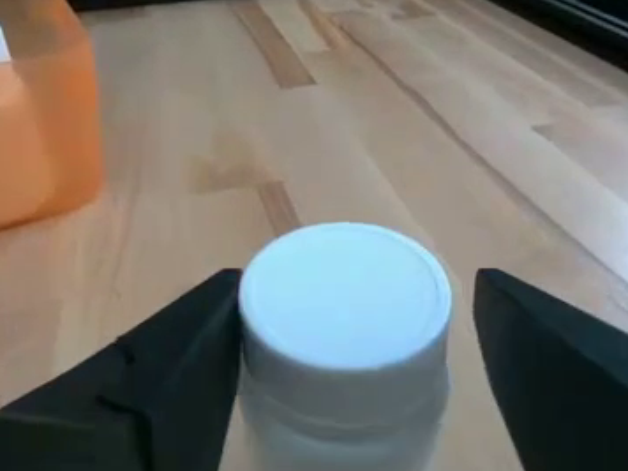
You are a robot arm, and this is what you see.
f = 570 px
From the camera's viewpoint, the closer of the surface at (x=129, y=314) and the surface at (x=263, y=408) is the surface at (x=263, y=408).
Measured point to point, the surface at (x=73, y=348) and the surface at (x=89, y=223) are 2.6 inches apart.
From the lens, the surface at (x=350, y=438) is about 3.7 inches away.
